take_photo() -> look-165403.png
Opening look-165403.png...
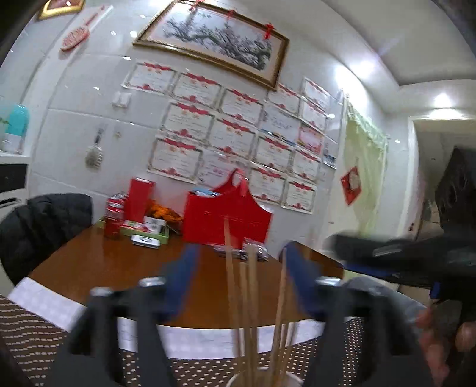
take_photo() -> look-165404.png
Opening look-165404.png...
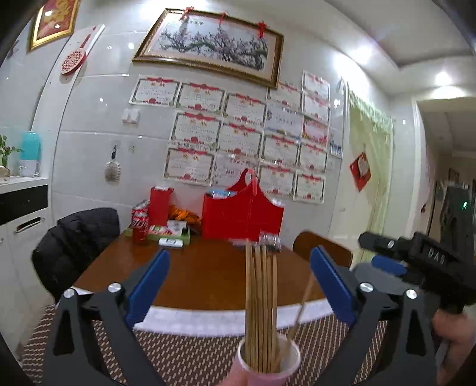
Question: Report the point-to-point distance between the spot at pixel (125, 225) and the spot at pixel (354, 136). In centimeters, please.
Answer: 194.4

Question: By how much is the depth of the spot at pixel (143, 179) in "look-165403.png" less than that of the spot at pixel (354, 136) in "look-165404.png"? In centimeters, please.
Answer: 57.2

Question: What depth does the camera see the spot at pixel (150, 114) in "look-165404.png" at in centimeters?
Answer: 85.8

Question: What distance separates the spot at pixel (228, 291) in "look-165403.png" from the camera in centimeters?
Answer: 43.1

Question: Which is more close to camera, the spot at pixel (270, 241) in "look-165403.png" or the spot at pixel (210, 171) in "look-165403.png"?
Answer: spot at pixel (210, 171) in "look-165403.png"

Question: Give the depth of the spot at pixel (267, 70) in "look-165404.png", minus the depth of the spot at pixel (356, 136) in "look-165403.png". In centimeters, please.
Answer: -38.6

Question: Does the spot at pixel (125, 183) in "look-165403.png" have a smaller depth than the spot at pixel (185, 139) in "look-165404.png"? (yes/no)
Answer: yes

